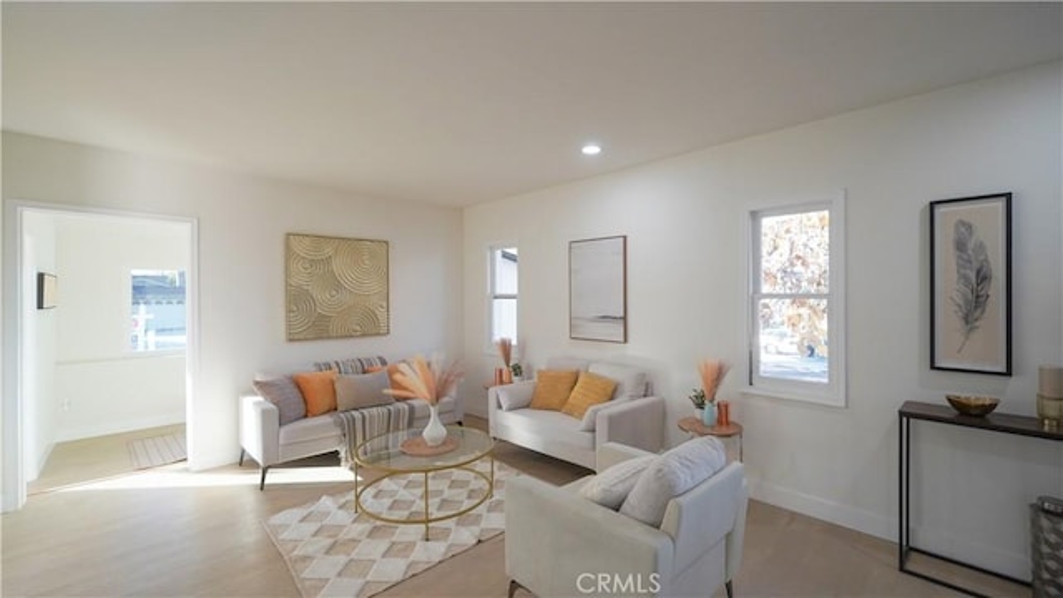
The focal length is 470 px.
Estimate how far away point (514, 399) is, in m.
4.324
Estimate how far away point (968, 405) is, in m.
2.367
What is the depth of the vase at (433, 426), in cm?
324.8
